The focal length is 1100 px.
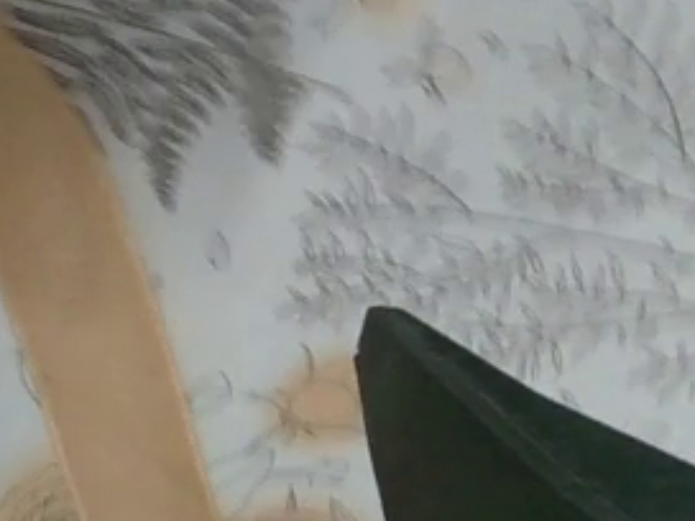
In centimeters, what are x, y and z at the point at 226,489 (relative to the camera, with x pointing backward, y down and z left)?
(-21.6, 4.4, 2.4)

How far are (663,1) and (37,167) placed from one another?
107 mm

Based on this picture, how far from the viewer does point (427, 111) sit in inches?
7.53

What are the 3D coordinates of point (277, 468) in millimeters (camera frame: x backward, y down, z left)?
(-217, 40, 15)

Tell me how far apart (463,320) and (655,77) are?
54 millimetres

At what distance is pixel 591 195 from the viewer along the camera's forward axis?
0.679 feet

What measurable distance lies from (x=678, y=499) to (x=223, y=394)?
123 mm

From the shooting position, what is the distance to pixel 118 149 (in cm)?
17.9

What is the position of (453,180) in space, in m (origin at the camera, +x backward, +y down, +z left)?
(-0.198, -0.014, -0.017)

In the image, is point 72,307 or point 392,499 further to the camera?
point 72,307

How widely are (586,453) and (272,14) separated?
0.322 feet

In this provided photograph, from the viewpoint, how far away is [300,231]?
7.68 inches

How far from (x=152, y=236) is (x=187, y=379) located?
30 millimetres

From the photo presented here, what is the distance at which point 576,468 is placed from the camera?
98 mm

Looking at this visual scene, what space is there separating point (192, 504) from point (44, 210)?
0.069m

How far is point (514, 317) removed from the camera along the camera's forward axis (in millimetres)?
215

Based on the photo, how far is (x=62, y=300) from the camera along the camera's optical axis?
7.43 inches

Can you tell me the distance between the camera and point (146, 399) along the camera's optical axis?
0.664ft

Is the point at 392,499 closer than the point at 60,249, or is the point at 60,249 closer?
the point at 392,499

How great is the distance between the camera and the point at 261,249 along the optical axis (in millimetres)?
195
